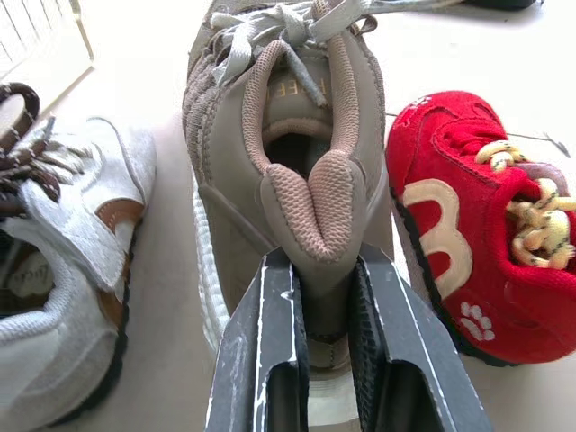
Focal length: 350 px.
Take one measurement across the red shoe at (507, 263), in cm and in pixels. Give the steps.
True size: about 13.1 cm
Edge pixels: (445, 93), (544, 361)
Size in the image = sqrt((544 - 445)^2 + (361 - 93)^2) = 286 px
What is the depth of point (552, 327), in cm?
12.1
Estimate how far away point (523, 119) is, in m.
0.245
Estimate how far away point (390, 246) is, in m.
0.111
